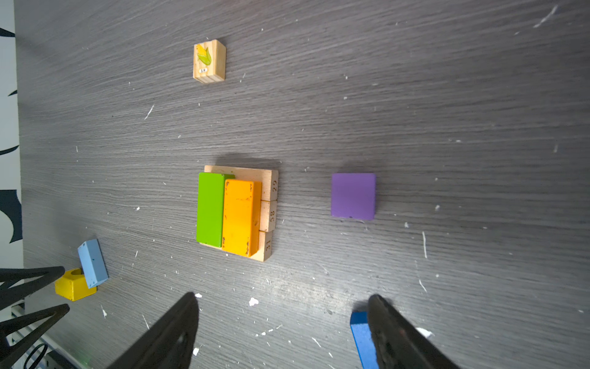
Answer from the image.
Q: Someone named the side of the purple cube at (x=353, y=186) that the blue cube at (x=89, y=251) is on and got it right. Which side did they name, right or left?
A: left
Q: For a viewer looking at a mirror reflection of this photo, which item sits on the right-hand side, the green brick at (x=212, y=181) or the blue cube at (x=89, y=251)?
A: the blue cube
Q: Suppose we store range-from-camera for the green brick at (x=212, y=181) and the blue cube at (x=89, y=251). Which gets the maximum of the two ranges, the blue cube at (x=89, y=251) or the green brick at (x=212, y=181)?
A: the blue cube
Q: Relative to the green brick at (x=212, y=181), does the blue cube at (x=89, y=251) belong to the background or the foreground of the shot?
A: the background
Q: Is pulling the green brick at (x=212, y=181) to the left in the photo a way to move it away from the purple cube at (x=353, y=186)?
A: yes
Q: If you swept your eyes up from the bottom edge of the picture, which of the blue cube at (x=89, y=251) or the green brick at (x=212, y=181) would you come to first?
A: the blue cube
